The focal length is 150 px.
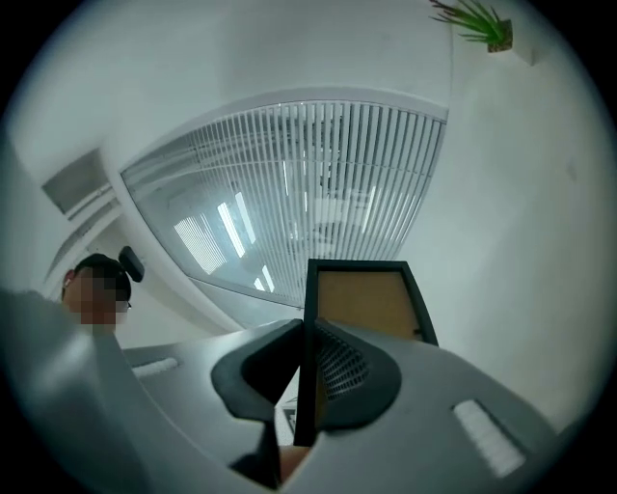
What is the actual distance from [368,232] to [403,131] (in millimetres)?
331

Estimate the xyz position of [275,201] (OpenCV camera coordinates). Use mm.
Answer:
(-118, -156, 499)

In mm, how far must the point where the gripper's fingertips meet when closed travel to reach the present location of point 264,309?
1297

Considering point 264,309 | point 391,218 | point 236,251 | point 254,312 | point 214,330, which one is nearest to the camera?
point 391,218

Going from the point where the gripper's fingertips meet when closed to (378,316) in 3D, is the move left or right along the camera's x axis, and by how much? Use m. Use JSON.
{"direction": "right", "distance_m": 0.067}

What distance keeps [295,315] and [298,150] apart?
115.5 centimetres

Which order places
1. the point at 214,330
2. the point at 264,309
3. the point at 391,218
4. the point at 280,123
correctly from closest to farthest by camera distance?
the point at 280,123
the point at 391,218
the point at 264,309
the point at 214,330

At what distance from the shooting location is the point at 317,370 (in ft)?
0.295

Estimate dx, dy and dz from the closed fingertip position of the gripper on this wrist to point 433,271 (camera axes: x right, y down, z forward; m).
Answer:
(0.305, 0.011, 0.175)

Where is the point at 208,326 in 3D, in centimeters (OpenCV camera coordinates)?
(-217.1, 177.8, 255.7)

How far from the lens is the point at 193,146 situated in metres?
0.391

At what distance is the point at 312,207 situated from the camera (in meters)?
0.489

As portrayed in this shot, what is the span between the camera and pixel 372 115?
0.892 feet

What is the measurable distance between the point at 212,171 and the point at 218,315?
238.0cm

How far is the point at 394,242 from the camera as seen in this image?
0.498 metres

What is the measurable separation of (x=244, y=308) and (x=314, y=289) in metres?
1.557

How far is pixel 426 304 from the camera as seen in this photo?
0.924ft

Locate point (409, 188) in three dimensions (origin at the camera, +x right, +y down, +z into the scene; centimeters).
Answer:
(29.8, -16.7, 36.5)

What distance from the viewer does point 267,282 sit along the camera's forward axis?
882 mm

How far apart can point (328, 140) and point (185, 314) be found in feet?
10.829

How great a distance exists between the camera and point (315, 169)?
402 millimetres

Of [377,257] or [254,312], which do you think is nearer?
[377,257]

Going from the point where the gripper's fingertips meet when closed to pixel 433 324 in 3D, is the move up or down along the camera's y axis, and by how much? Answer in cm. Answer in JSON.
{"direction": "down", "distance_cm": 12.4}

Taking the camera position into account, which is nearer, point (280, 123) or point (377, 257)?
point (280, 123)

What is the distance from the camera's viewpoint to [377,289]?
0.122m

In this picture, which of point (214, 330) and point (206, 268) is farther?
point (214, 330)

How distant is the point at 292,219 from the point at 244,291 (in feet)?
2.732
